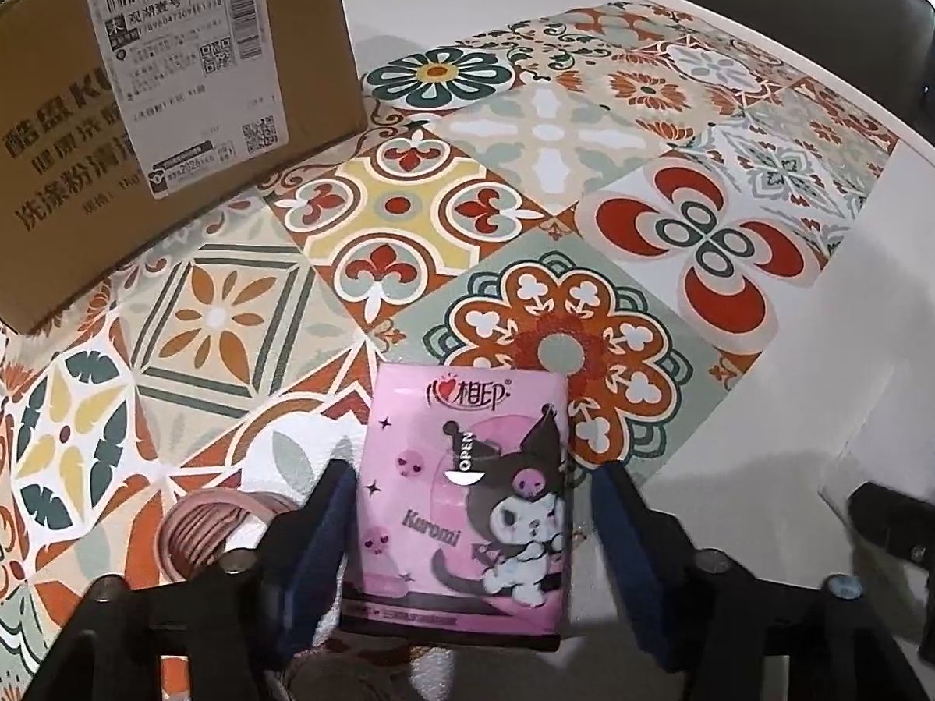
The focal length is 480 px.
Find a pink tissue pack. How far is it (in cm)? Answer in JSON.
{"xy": [464, 518], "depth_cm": 10.2}
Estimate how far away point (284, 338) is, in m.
0.164
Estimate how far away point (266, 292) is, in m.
0.176
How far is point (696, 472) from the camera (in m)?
0.131
